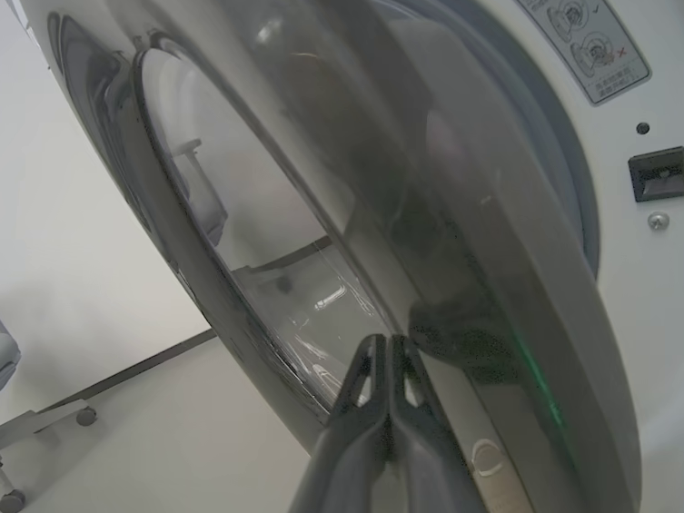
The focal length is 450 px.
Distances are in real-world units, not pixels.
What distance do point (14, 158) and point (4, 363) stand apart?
60.6 centimetres

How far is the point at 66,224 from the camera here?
1.48 meters

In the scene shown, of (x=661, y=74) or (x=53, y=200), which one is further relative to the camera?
(x=53, y=200)

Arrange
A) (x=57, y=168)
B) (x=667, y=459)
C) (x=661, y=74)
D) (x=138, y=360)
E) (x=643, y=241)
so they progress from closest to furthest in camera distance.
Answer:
(x=661, y=74) < (x=643, y=241) < (x=667, y=459) < (x=57, y=168) < (x=138, y=360)

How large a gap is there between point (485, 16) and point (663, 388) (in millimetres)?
190

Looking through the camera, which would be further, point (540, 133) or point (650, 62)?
point (540, 133)

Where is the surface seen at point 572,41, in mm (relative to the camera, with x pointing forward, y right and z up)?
(161, 86, 80)

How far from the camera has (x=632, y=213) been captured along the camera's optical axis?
0.18 meters

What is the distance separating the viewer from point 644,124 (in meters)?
0.16

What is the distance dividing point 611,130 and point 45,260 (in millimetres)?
1712

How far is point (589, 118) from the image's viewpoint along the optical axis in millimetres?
171

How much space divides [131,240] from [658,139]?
1566 mm

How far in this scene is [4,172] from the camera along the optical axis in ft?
4.63

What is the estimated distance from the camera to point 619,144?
168 mm

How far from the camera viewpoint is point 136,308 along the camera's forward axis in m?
1.59

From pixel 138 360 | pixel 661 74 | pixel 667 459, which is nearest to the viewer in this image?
pixel 661 74

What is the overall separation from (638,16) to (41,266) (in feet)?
5.74

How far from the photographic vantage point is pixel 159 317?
1603 millimetres

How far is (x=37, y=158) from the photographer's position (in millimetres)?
1406

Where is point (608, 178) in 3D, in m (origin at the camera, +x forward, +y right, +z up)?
(0.178, 0.111, 0.033)

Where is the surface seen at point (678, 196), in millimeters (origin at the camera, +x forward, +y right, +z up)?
(162, 130, 23)

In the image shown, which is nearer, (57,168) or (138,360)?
(57,168)

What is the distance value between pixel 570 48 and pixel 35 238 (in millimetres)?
1692
